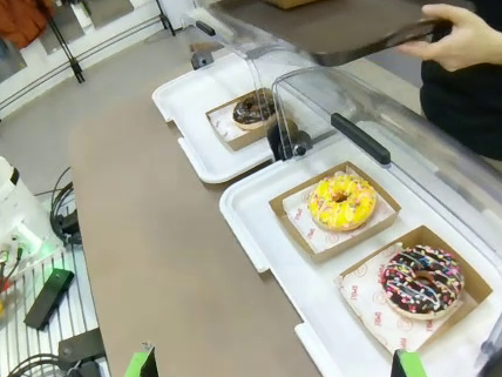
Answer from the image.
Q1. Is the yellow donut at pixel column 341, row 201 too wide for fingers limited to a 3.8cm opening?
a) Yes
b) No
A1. a

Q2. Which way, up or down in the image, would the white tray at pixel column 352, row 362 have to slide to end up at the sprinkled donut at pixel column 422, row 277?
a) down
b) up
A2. b

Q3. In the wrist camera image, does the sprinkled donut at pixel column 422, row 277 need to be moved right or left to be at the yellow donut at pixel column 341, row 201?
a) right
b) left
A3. b

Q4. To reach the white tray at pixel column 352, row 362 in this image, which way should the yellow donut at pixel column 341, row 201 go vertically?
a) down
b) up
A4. a

